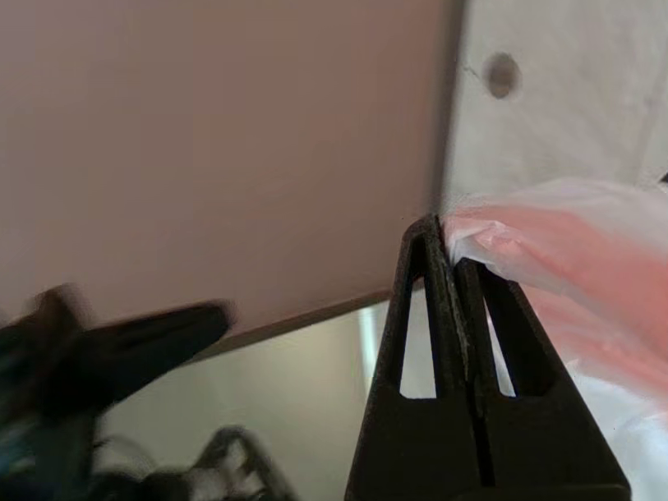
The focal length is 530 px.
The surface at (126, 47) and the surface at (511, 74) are 0.466 m apart.
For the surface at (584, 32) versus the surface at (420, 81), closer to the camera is the surface at (584, 32).
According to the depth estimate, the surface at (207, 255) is 0.689 m from the camera.
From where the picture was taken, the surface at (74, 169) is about 0.578 m away.
